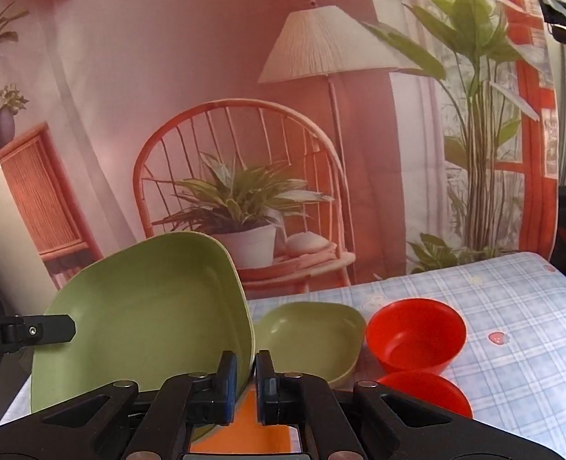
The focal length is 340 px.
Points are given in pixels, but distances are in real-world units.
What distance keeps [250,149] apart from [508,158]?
512 mm

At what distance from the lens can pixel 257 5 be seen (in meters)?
0.487

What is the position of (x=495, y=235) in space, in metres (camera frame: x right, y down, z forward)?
(0.466, -0.004, 0.650)

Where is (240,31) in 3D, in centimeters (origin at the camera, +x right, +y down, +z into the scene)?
(-6.1, -33.7, 50.7)

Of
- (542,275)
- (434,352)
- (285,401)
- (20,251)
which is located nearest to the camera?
(285,401)

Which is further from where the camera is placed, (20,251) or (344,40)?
(20,251)

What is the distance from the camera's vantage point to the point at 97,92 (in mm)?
545

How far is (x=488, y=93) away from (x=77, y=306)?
699mm

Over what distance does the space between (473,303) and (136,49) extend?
2.235 feet

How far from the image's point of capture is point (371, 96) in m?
0.553

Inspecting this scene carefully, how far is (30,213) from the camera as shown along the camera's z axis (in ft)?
2.128

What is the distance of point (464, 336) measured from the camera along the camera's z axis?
0.322 meters

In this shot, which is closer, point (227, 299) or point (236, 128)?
point (227, 299)

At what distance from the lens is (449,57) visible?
1.685ft

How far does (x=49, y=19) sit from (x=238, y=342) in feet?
2.363

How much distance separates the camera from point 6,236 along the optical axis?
1.062 meters

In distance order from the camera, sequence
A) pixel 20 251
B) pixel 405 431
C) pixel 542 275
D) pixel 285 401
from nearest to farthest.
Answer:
pixel 405 431 < pixel 285 401 < pixel 542 275 < pixel 20 251

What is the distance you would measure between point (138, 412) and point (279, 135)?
1.831 feet

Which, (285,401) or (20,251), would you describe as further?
(20,251)

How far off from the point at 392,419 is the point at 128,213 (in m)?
0.685

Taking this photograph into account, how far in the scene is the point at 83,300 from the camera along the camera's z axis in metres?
0.191

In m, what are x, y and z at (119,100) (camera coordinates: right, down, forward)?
(-0.291, -0.250, 0.555)

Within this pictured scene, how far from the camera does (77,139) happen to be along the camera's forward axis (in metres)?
0.581
